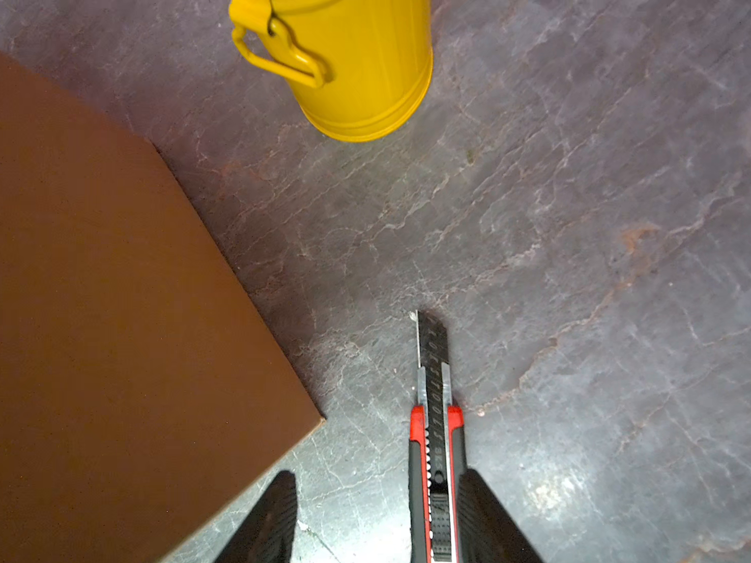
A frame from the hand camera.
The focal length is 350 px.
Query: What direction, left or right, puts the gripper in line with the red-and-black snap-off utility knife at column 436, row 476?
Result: Right
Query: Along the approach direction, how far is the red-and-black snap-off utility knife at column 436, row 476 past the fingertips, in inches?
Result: 2.6 in
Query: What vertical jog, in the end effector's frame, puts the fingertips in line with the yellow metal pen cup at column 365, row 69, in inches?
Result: 4.1 in up
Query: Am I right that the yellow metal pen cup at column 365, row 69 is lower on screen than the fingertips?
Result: No
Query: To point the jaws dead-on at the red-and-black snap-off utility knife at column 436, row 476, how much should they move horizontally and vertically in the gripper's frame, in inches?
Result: 1.5 in right / 3.1 in down
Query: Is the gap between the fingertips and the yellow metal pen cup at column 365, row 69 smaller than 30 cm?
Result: Yes
